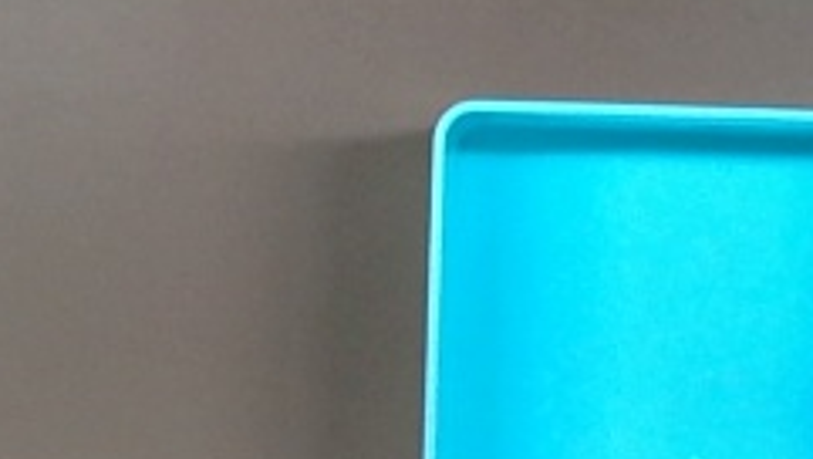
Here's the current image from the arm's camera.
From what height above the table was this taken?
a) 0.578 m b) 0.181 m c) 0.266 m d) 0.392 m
a)
